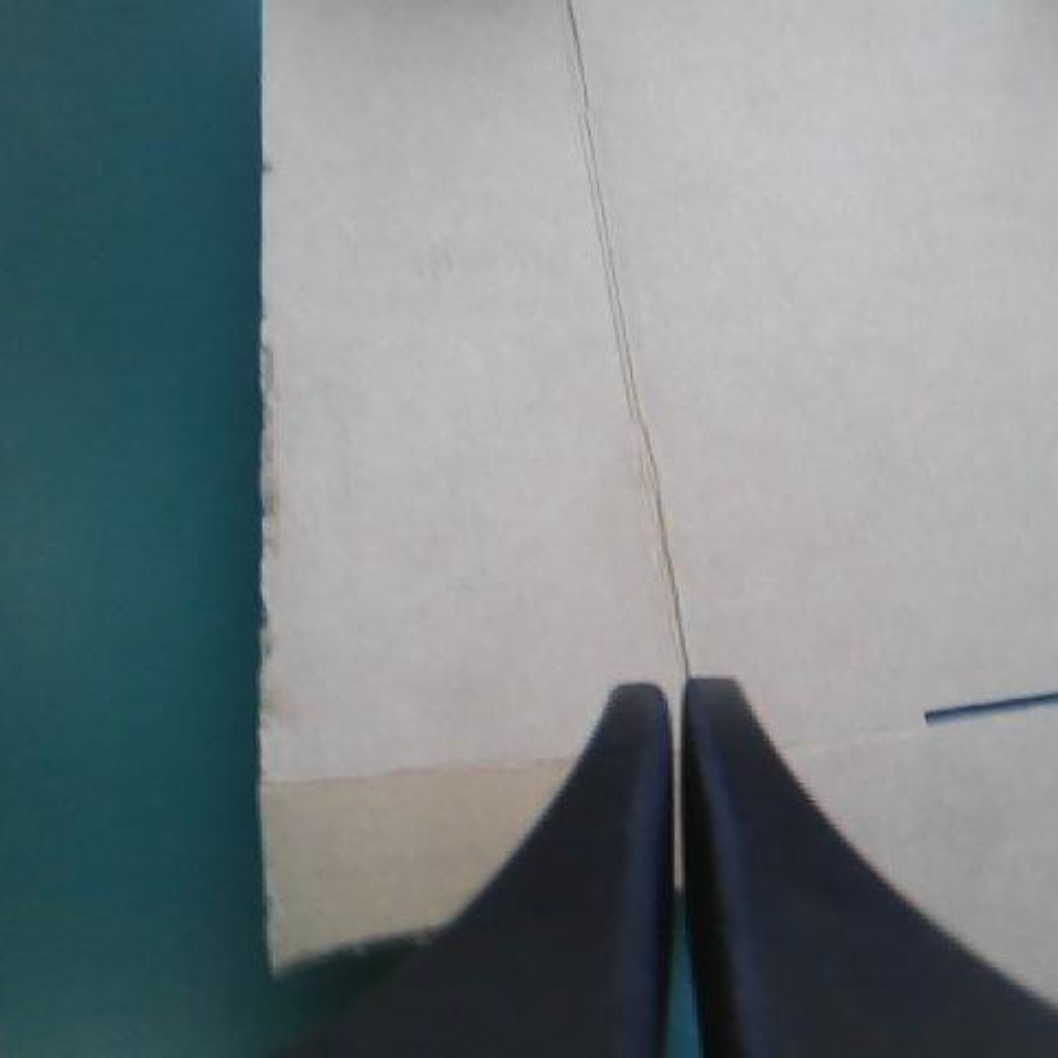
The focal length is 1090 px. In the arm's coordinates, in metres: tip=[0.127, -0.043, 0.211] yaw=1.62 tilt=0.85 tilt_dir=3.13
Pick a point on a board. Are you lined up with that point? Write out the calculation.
Board: pixel (918, 331)
Where the gripper would land if it went straight down: (638, 915)
Gap right in the picture: about 0.084 m
Gap up in the picture: about 0.156 m
Picture right, in the arm's axes = (cos(yaw), sin(yaw)) = (cos(1.62), sin(1.62)) = (-0.049, 0.999)
Picture up, in the arm's axes = (-sin(yaw), cos(yaw)) = (-0.999, -0.049)
Move = gap right * picture right + gap up * picture up = 0.084 * (-0.049, 0.999) + 0.156 * (-0.999, -0.049) = (-0.160, 0.076) m
New position = tip + move = (0.127, -0.043) + (-0.160, 0.076) = (-0.033, 0.033) m
Distance to move = sqrt((-0.160)^2 + 0.076^2) = 0.177 m
Lined up (within 0.02 m)? 0.177 >= 0.02, so no
